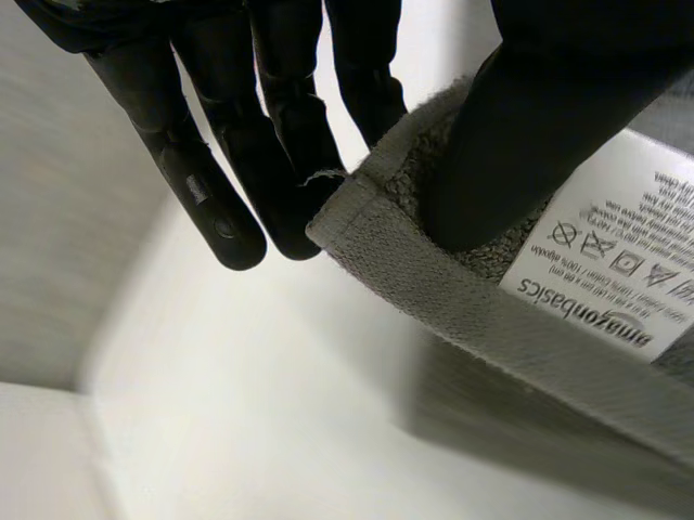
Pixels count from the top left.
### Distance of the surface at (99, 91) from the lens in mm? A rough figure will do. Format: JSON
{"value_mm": 512}

